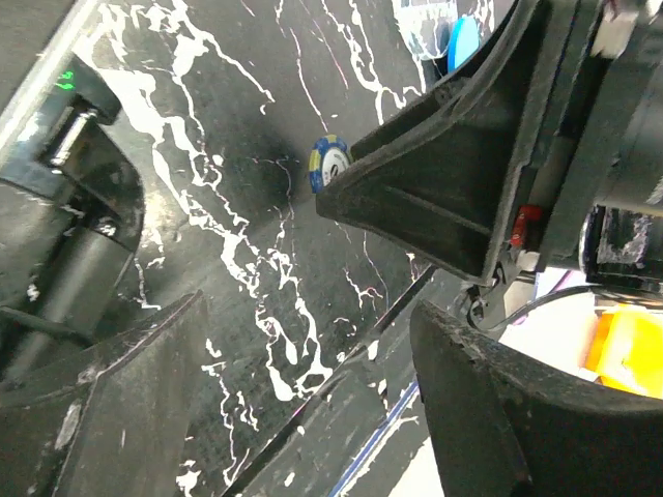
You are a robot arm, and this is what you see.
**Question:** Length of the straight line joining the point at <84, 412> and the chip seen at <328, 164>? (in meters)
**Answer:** 0.159 m.

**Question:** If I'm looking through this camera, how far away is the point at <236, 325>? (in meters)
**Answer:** 0.215 m.

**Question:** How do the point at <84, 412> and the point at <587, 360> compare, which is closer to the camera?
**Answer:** The point at <84, 412>.

